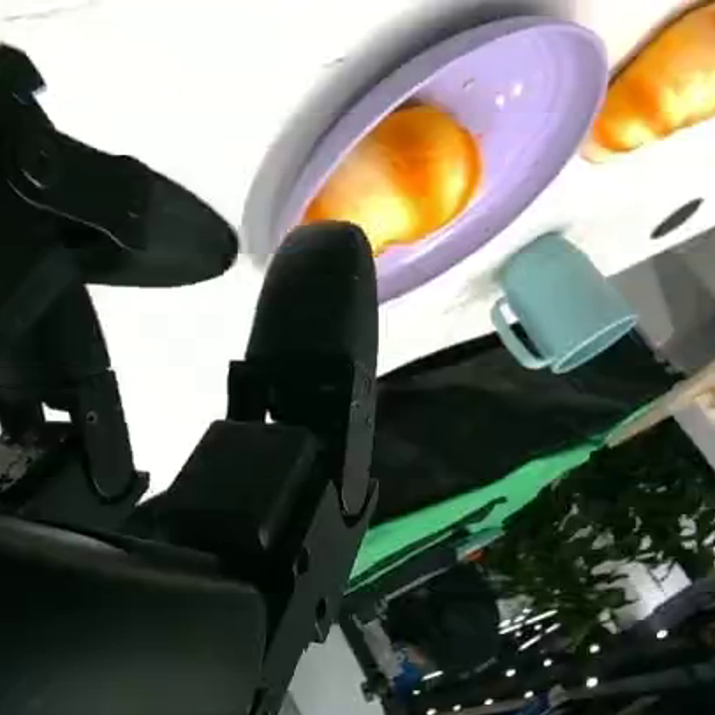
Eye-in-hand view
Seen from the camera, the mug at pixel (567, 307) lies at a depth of 21.2 in.
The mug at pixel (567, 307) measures 3.6 in across.
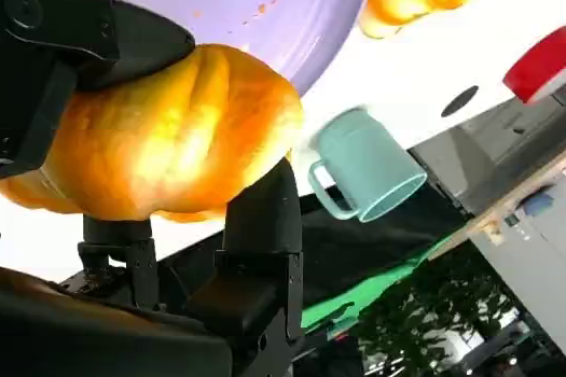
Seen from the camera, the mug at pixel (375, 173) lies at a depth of 15.6 in.
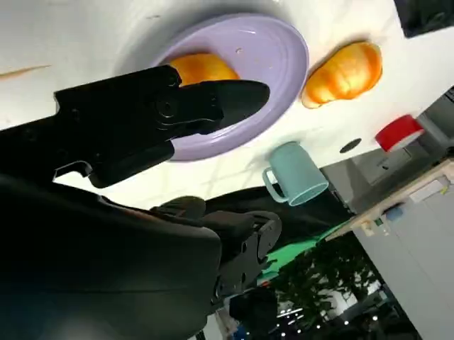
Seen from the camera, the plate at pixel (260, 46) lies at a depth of 10.3 in.
